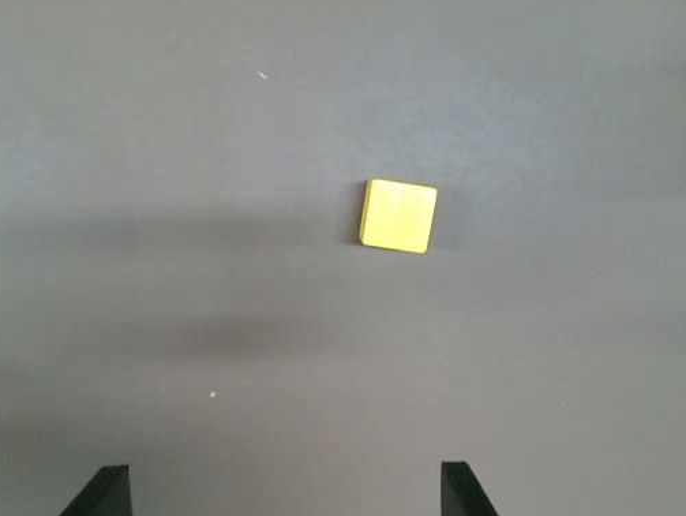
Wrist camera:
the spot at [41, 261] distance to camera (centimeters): 44.3
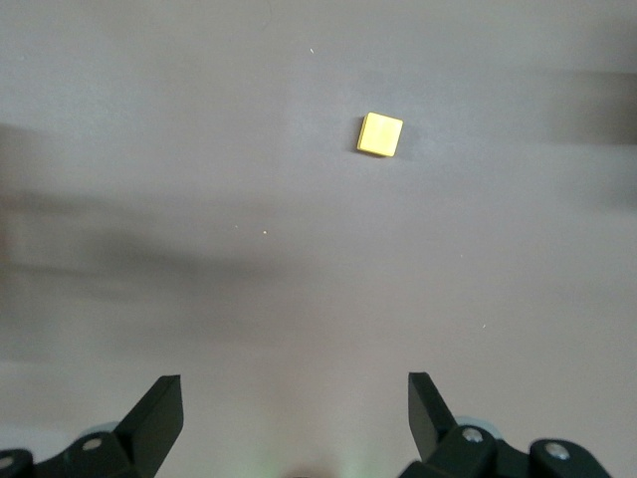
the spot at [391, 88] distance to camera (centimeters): 55.6
